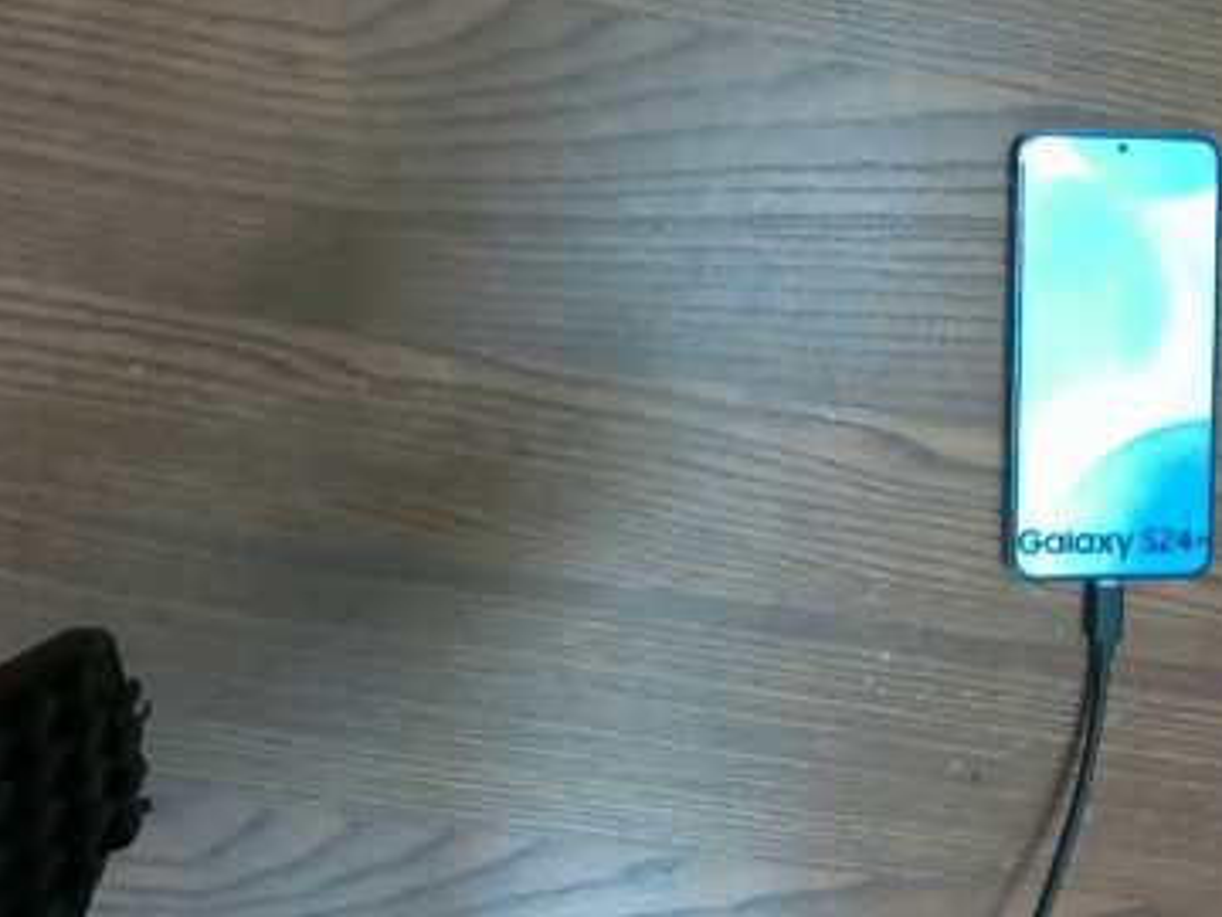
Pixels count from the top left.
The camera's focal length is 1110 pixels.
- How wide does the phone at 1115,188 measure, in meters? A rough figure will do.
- 0.08 m
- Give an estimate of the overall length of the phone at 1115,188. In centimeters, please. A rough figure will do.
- 16 cm
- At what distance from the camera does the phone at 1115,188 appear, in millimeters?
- 386 mm
